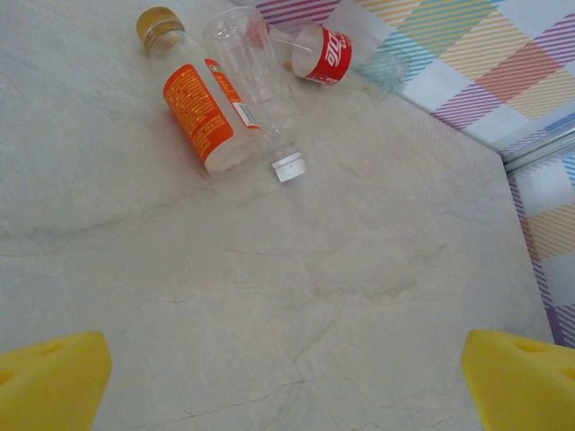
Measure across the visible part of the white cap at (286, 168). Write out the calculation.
True size ~ 3.0 cm
Opposite edges: (276, 173), (302, 161)
Apparent size = sqrt((302 - 276)**2 + (173 - 161)**2) = 29 px
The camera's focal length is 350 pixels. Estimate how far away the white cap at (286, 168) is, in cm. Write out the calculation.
Depth = focal length * true size / apparent size = 350 * 3.0 / 29 = 36.2 cm
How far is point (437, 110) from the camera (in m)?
0.613
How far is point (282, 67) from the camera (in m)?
0.441
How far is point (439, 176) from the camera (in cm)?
54.5
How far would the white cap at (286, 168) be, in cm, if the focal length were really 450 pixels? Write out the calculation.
Depth = focal length * true size / apparent size = 450 * 3.0 / 29 = 46.6 cm
